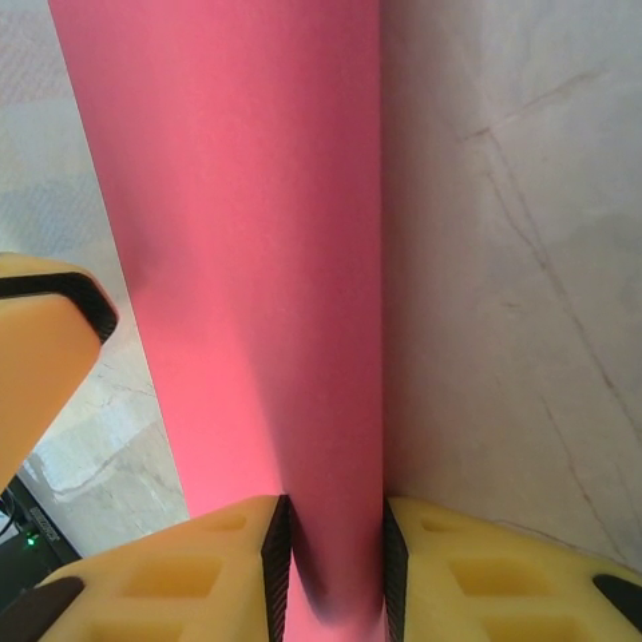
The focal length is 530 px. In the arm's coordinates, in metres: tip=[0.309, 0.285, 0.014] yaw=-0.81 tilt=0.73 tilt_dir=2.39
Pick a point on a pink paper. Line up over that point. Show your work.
Pink paper: pixel (229, 110)
Spot straight below the gripper: (336, 521)
Offset right in the picture: about -0.018 m
Offset up in the picture: about 0.067 m
Picture right, in the arm's axes = (cos(yaw), sin(yaw)) = (cos(-0.81), sin(-0.81)) = (0.689, -0.724)
Picture up, in the arm's axes = (-sin(yaw), cos(yaw)) = (0.724, 0.689)
Move = offset right * picture right + offset up * picture up = -0.018 * (0.689, -0.724) + 0.067 * (0.724, 0.689) = (0.036, 0.059) m
New position = tip + move = (0.309, 0.285) + (0.036, 0.059) = (0.345, 0.344) m
Length of the move = sqrt(0.036^2 + 0.059^2) = 0.069 m
Lined up to begin with (within 0.02 m)? 0.069 >= 0.02, so no
